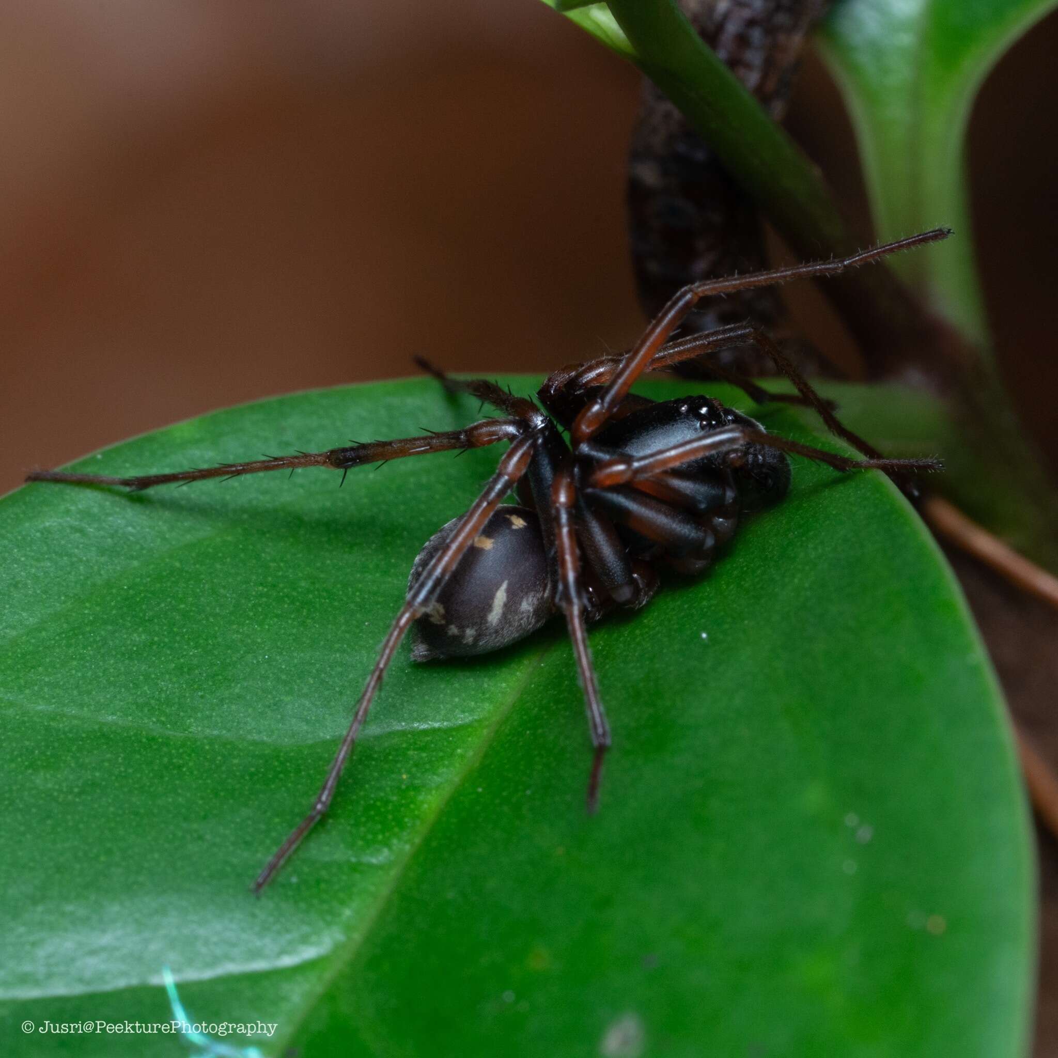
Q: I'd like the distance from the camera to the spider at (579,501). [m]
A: Depth: 0.033 m.
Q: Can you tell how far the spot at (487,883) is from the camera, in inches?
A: Looks like 1.1 in.
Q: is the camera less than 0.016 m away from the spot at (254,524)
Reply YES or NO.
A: NO
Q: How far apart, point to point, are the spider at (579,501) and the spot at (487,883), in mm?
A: Best guess: 9 mm.
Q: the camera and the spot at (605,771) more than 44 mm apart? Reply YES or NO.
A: NO
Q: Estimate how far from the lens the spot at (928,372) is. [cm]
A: Close to 3.7 cm.
